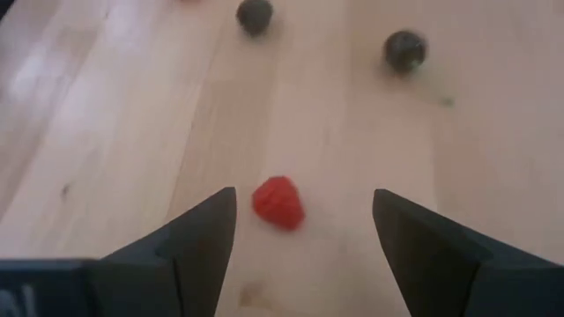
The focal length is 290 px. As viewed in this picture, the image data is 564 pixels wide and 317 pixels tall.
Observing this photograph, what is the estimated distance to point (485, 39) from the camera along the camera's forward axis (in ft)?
0.640

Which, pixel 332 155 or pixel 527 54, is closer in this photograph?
pixel 332 155

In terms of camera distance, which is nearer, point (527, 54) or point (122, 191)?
point (122, 191)

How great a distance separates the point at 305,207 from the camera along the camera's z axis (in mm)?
149

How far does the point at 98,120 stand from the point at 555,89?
29.0 centimetres

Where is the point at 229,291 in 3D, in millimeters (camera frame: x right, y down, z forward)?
(-24, 63, 132)

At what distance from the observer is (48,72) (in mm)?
207

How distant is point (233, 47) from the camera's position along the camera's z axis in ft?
0.676

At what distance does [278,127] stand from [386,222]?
9.4cm

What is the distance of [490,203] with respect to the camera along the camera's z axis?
145 mm

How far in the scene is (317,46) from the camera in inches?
7.88

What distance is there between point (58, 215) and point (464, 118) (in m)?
0.239

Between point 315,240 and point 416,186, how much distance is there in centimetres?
6.1

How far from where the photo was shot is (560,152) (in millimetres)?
156

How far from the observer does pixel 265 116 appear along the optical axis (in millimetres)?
177

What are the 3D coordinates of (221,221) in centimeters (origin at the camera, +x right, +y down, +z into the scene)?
(-1.7, 1.9, 8.2)

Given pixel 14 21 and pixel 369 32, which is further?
pixel 14 21

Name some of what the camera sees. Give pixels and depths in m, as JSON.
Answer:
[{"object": "small red berry", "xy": [279, 202], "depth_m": 0.138}]
